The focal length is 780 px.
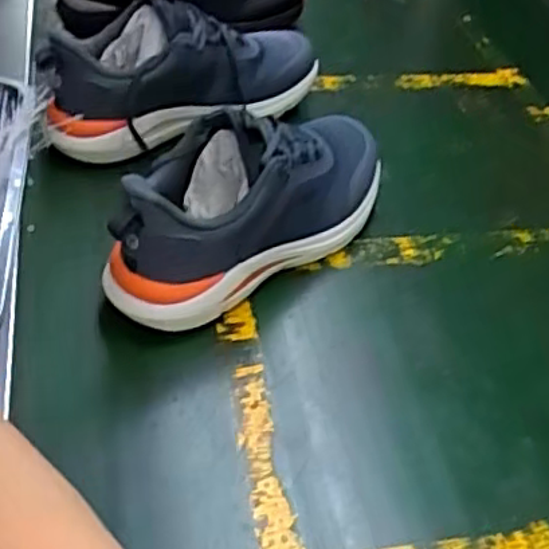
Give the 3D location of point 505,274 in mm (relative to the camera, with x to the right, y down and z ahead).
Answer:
(213, 0, 731)

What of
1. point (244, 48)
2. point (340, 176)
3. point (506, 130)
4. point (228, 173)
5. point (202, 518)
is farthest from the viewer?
point (506, 130)

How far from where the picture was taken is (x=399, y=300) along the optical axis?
70.2cm

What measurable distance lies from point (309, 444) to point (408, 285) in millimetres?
207

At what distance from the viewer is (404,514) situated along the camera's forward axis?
21.43 inches

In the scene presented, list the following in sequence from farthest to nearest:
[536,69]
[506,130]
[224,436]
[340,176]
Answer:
[536,69] → [506,130] → [340,176] → [224,436]

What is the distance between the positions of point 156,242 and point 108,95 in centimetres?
23.5

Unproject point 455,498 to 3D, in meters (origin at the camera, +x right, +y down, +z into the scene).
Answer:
(0.127, 0.157, 0.560)

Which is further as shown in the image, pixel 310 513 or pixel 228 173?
pixel 228 173

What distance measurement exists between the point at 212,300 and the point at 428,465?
207 mm

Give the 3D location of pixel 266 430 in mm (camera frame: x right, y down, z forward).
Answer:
(-6, 115, 583)

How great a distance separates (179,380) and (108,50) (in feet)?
1.196

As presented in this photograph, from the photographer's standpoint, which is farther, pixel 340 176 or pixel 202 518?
pixel 340 176

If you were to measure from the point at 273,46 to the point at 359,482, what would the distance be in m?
0.483

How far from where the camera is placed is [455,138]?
0.908m

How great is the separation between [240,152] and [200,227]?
7.7 centimetres

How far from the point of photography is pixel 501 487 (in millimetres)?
571

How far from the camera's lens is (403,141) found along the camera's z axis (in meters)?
0.883

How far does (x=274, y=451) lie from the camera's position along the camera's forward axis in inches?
22.32

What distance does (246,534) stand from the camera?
0.520m

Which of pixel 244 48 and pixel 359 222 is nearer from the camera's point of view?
pixel 359 222

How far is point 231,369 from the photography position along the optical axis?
0.615 meters

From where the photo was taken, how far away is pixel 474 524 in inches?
21.60
